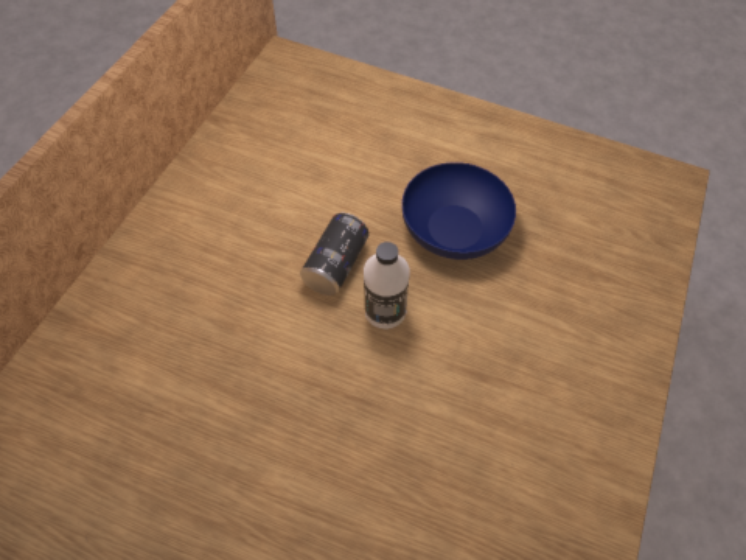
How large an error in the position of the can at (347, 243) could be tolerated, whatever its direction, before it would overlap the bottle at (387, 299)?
4.0 centimeters
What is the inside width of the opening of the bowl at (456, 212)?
18.3 centimeters
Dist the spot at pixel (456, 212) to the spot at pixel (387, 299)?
26.8 centimeters
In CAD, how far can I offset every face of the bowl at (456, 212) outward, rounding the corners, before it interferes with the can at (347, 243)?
5.9 centimeters
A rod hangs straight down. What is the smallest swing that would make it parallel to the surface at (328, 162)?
90°
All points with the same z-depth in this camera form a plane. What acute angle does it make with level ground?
32°
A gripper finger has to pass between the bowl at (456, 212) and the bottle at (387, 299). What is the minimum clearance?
7.5 centimeters
